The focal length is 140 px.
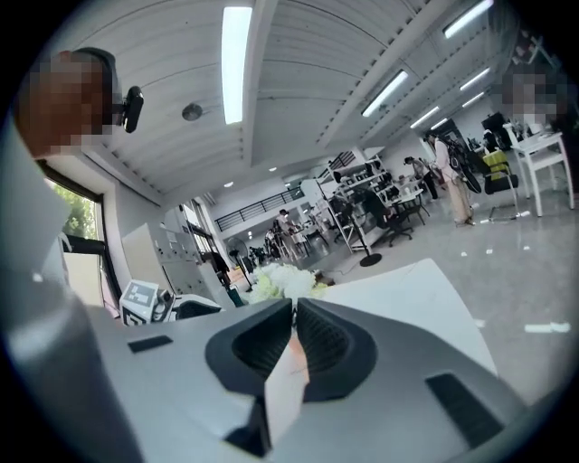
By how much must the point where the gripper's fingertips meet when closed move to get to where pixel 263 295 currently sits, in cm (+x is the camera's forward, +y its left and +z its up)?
(16.8, 6.2, -8.7)

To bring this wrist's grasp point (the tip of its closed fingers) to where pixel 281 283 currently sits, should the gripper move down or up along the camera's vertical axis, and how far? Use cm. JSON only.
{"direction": "down", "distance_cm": 6.3}

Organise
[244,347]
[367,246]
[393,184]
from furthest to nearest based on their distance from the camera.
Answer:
[393,184]
[367,246]
[244,347]

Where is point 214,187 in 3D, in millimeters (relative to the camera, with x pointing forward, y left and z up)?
(2435, 1622, 864)

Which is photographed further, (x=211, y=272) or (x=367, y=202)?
(x=367, y=202)

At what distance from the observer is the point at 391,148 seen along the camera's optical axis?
3.79 metres

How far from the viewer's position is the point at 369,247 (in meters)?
2.49

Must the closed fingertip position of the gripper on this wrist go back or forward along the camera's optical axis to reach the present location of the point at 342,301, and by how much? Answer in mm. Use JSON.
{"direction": "forward", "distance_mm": 407}

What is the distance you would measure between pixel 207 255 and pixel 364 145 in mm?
6050

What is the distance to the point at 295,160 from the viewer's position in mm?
3027

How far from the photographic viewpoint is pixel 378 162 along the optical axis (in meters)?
3.12

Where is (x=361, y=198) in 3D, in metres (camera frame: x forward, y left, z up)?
(2.765, -1.427, 0.702)

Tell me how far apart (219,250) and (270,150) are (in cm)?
333.3

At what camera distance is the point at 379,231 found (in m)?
3.08

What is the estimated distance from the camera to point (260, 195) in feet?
14.69

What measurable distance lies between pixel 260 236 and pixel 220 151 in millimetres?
3123

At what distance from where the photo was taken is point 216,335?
0.189ft

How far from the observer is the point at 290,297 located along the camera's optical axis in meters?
0.25

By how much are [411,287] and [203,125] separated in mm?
2474

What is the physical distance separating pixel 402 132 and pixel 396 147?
56.1 cm

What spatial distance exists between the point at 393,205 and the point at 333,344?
329.6cm

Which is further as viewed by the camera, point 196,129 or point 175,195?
point 175,195

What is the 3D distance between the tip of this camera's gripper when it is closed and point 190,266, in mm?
2084

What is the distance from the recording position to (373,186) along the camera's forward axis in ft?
10.14

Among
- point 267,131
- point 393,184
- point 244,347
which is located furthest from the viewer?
point 393,184

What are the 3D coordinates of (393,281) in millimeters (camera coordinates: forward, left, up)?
(449, -379, -200)

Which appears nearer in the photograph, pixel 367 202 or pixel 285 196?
pixel 367 202
